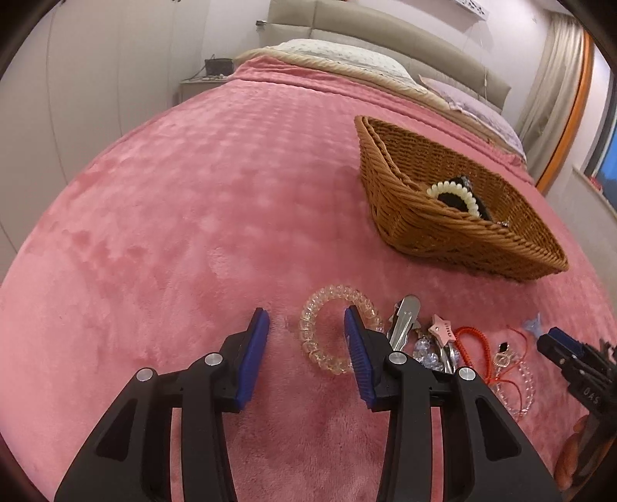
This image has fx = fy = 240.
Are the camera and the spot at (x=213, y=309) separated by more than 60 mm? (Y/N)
Y.

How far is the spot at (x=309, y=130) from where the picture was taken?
Depth: 333 mm.

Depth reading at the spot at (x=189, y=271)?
Depth: 131 mm.

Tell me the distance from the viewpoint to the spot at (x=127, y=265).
Maybe 122 mm.

